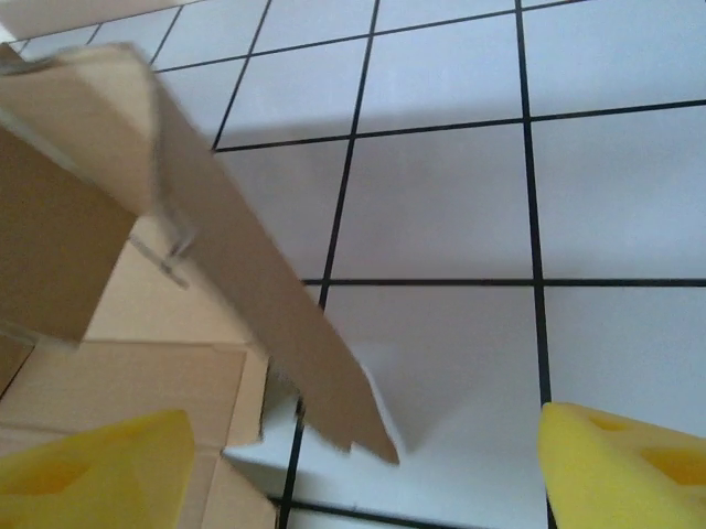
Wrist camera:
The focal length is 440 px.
[request] Depth estimate for point 288,107, please. Give it in centimeters. Roughly is fine.
[reply] 30
[request] How much farther away does point 244,179 sit than point 220,386 (centimeters)? Roughly is fine.
[reply] 7
[request] Which one's further back, point 494,289 or point 410,41?
[reply] point 410,41
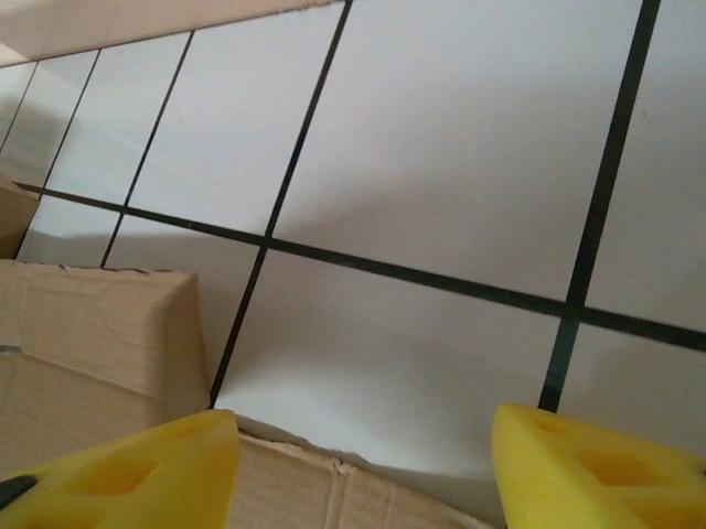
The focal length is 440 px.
[request] Depth estimate for point 204,104, please. Give it in centimeters. Roughly is fine.
[reply] 20
[request] Which one's further back, point 365,447 or point 372,189?
[reply] point 372,189
